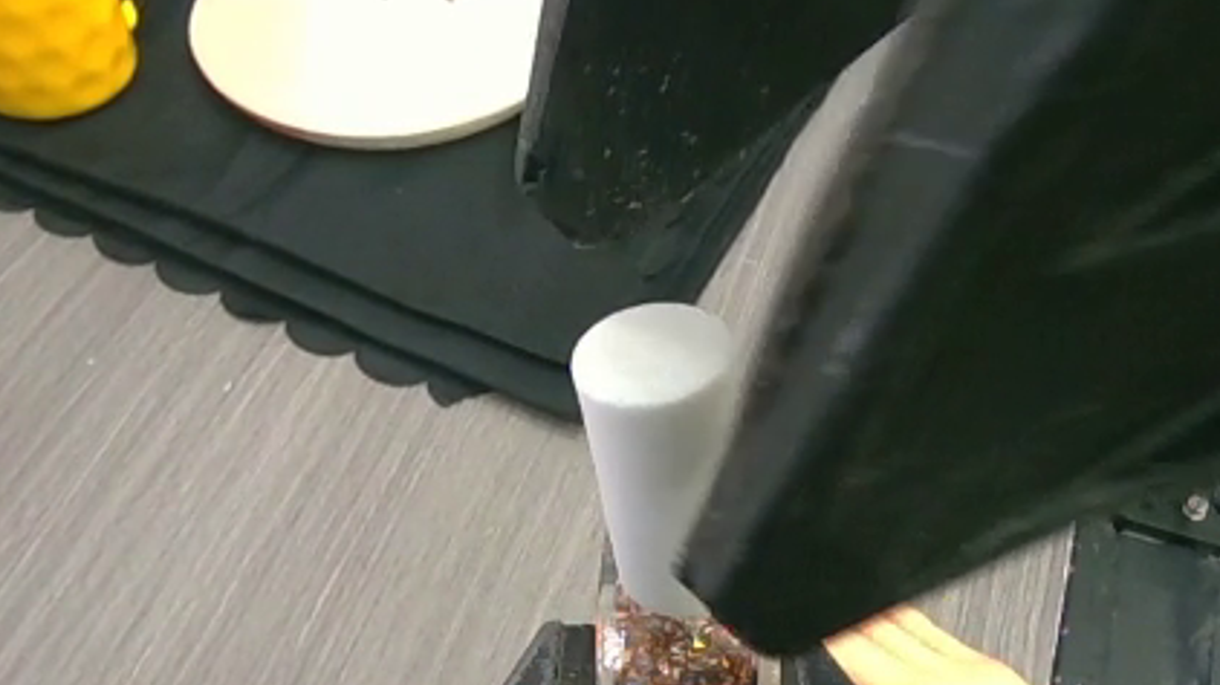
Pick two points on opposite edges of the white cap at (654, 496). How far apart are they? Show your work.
Physical size ≈ 3.1 cm
Edge pixels: (654, 304), (654, 611)
Size in pixels = 611 − 304 = 307 px
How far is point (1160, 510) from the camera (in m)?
0.49
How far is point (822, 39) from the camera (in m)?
0.11
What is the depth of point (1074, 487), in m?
0.08
